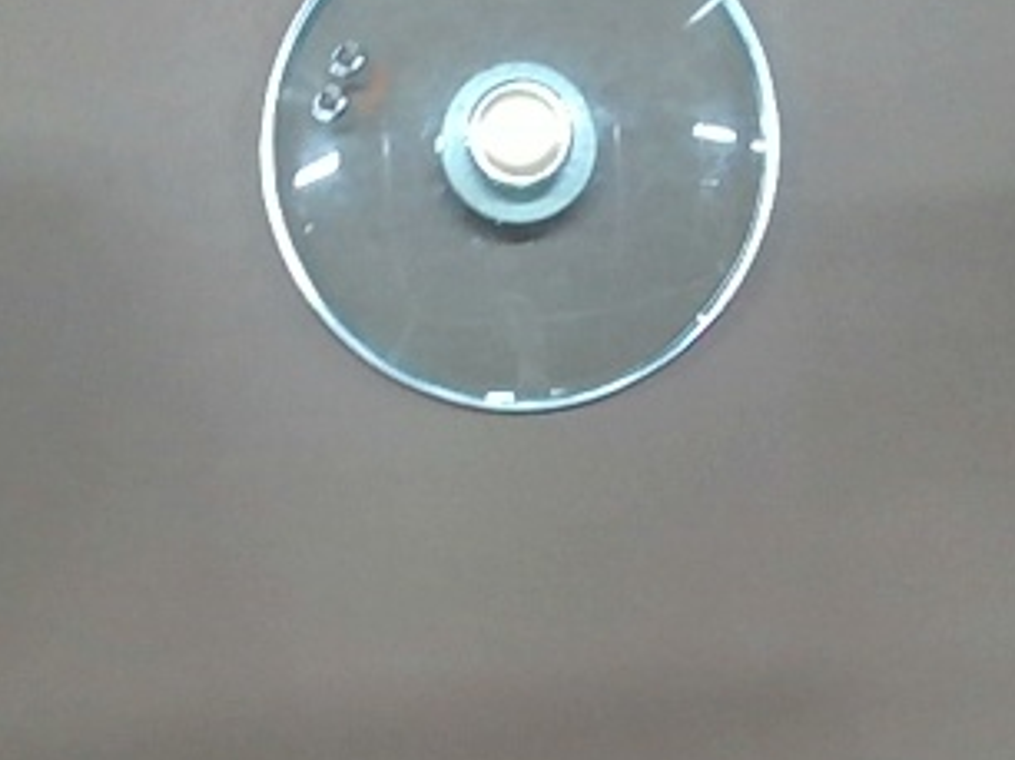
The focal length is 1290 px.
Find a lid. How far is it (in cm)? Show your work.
Location: (522, 127)
Endpoints: (263, 147), (777, 147)
Span in pixels = 777 - 263 = 514 px
Real span: about 24.0 cm
Distance from the camera = focal length * real span / span in pixels = 1290 * 24.0 / 514 = 60.2 cm
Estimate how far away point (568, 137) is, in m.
0.569
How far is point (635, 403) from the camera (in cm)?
61.3
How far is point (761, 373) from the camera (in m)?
0.611
